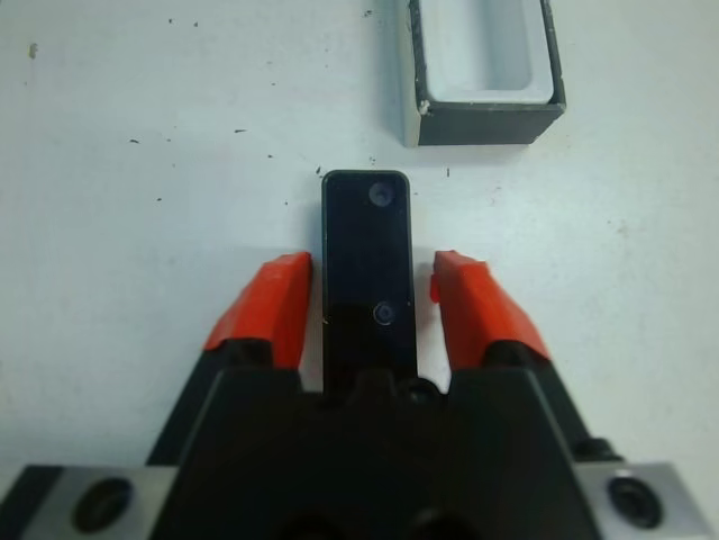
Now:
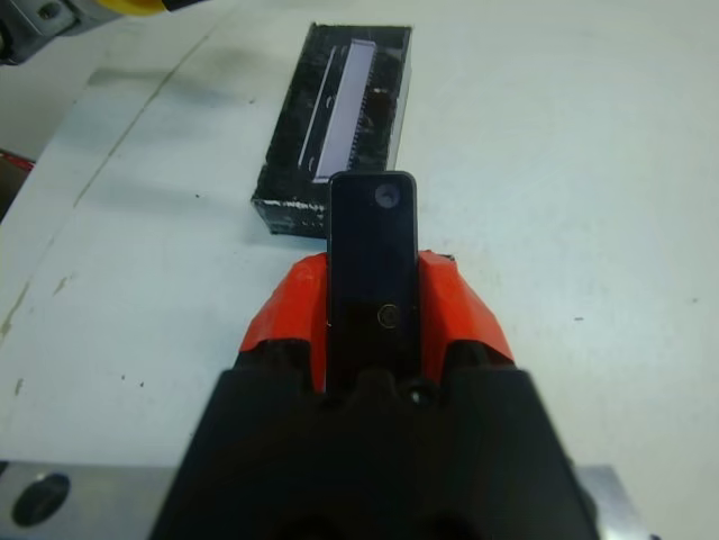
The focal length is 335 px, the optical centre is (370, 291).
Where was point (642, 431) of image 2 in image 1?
[688, 36]
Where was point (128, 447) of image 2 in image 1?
[204, 93]
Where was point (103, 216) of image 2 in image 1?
out of view
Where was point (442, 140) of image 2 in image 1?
out of view
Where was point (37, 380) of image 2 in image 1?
[59, 49]
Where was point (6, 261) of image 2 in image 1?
out of view
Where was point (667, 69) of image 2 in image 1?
out of view
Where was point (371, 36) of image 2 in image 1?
out of view
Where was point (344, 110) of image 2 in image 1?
out of view
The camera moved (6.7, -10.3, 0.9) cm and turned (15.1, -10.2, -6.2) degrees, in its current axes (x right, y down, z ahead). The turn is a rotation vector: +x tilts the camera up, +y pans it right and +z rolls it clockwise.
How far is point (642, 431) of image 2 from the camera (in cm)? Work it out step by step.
In image 1: (688, 36)
Lens distortion: too large to triangulate
Depth ~ 11.4 cm
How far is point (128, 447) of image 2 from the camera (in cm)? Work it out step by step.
In image 1: (204, 93)
Lens distortion: small
With the camera's turn undone = (204, 93) rotated by (-15.1, 10.2, 6.2) degrees = (300, 195)
Disparity in y = 195 - 447 = -252 px
Pixels from centre = 195 - 291 = -96 px
Depth = (focal length * move down - pixels from centre * move ahead) / disparity = (335 * (-10.3) - (-96) * 0.9) / (-252) = (-3450.5 - (-86.4)) / (-252) = -3364.1 / (-252) = 13.3 cm
